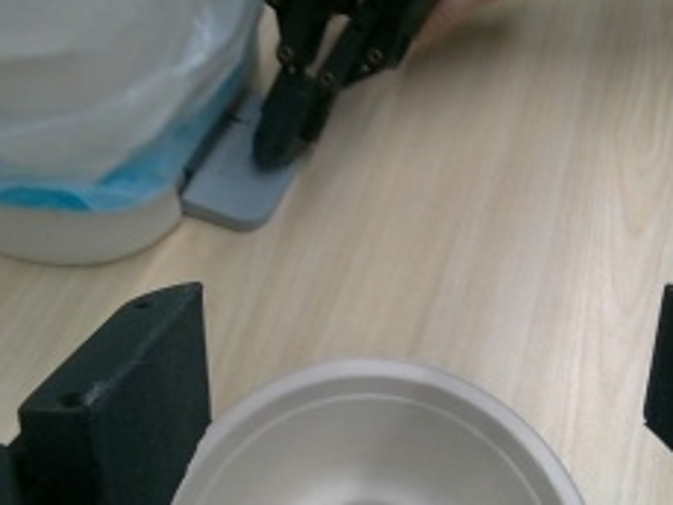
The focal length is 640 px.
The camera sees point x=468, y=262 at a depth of 11.1 inches.
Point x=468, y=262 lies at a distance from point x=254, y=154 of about 4.2 inches.
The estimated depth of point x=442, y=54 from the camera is 13.8 inches.
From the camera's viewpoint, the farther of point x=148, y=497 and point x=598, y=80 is point x=598, y=80.
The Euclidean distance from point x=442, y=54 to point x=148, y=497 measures 12.5 inches.
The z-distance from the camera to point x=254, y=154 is 11.3 inches.
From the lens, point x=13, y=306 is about 10.7 inches away.
